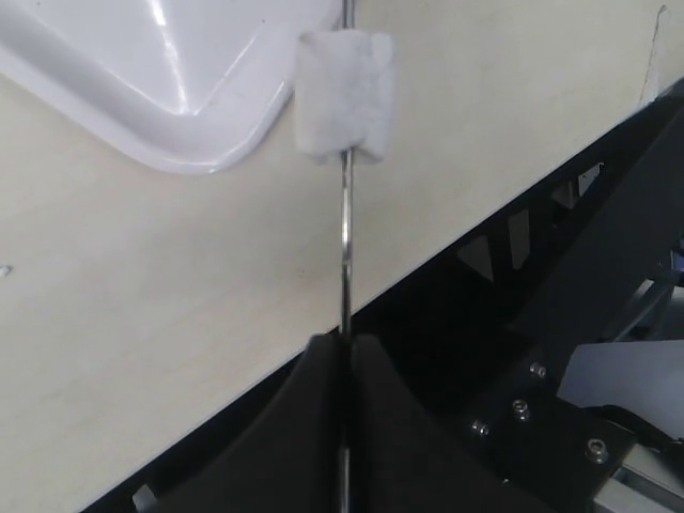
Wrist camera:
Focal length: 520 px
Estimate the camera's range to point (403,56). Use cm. 23.5 centimetres from the camera.
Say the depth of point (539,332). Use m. Maybe 0.463 metres.
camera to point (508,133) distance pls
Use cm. Depth: 28.9 centimetres.
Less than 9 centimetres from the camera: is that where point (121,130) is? No
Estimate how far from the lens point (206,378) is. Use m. Roughly 0.201 metres.
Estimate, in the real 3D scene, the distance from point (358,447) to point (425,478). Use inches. Looks like 1.0 inches.
